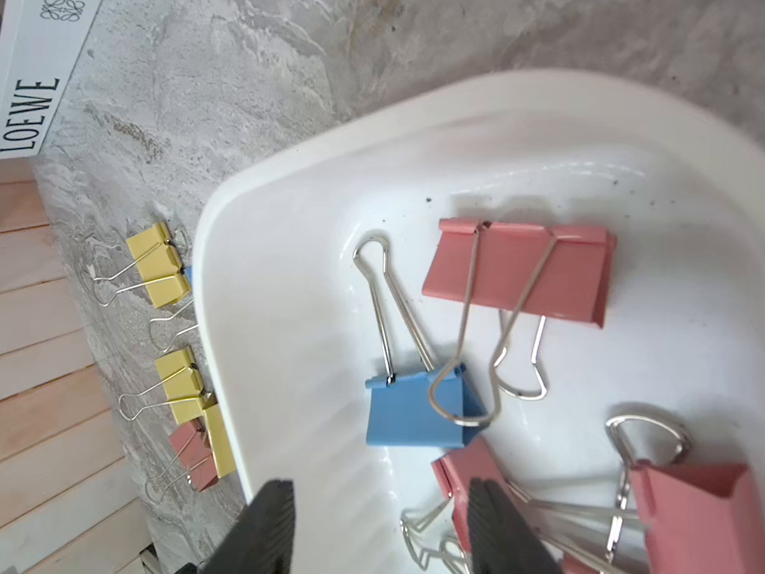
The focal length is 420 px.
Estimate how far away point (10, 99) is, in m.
0.334
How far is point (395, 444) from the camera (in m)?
0.166
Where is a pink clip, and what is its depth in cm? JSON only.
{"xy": [567, 293], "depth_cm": 10.9}
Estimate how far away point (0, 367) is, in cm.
49.9
